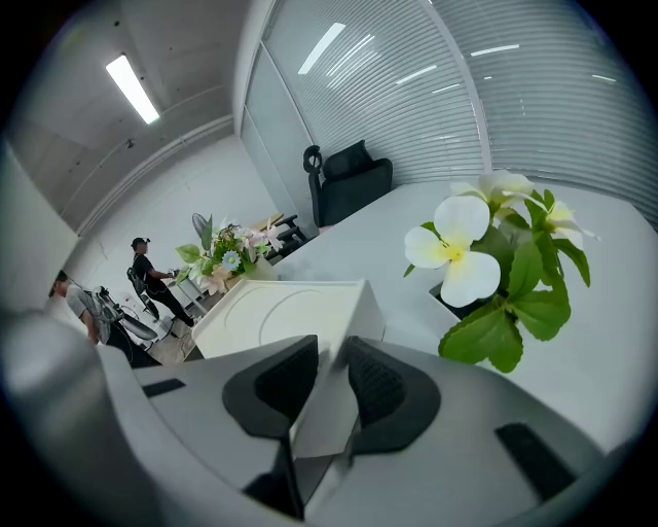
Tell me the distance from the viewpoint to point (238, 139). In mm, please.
~2360 millimetres
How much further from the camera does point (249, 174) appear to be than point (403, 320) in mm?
~2497 millimetres
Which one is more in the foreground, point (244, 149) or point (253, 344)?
Point (253, 344)
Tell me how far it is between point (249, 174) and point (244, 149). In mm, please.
~541 millimetres
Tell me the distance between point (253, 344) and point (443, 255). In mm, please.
~180 millimetres
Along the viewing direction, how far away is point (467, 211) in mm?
~64 millimetres
